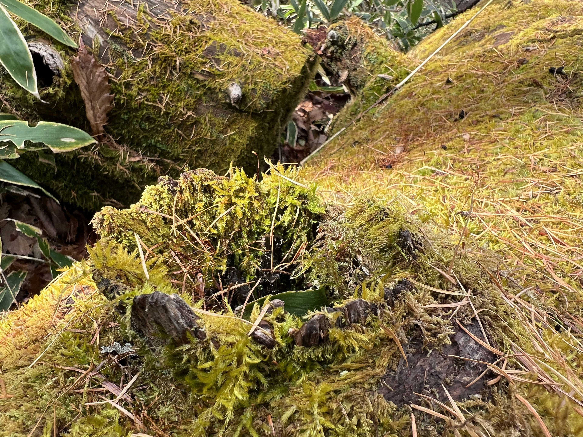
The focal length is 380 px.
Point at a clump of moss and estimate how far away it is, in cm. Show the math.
Pixel: (220, 226)
Endpoints: (94, 226), (316, 221)
Apparent size = √((316 − 94)² + (226 − 221)²) = 222 px
Real size ≈ 13.9 cm
Distance = focal length × real size ÷ apparent size = 380 × 13.9 ÷ 222 = 23.8 cm
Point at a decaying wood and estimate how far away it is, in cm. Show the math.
Pixel: (165, 317)
Endpoints: (132, 305), (206, 334)
Apparent size = √((206 − 132)² + (334 − 305)²) = 79 px
Real size ≈ 3.4 cm
Distance = focal length × real size ÷ apparent size = 380 × 3.4 ÷ 79 = 16.4 cm
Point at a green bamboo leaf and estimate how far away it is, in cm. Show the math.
Pixel: (294, 302)
Endpoints: (237, 307), (327, 298)
Apparent size = √((327 − 237)² + (307 − 298)²) = 90 px
Real size ≈ 4.7 cm
Distance = focal length × real size ÷ apparent size = 380 × 4.7 ÷ 90 = 19.8 cm
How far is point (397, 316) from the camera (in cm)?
16.9
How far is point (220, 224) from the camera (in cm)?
23.3
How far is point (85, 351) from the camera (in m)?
0.20
